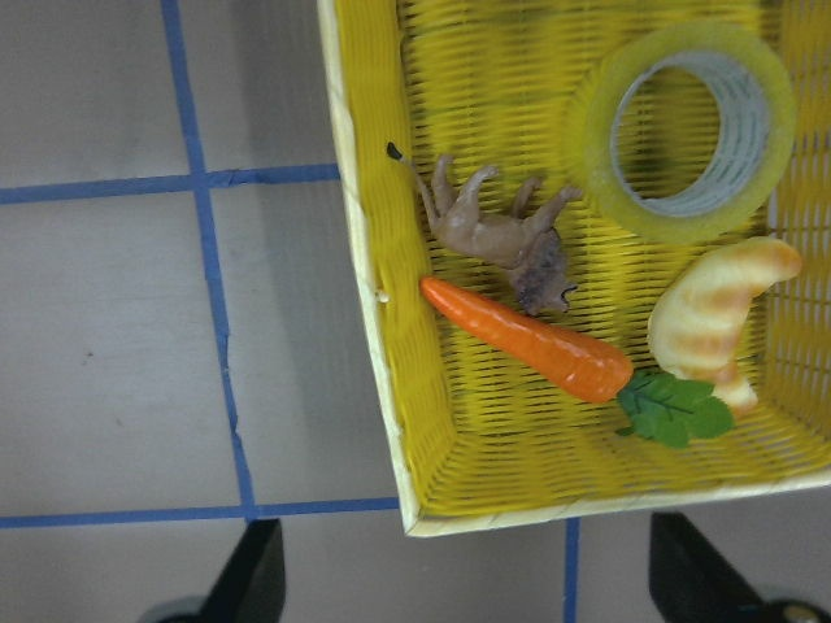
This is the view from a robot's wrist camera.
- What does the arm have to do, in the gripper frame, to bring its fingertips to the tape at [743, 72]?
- 150 millimeters right, 164 millimeters up, 161 millimeters forward.
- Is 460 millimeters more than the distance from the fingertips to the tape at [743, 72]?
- Yes.
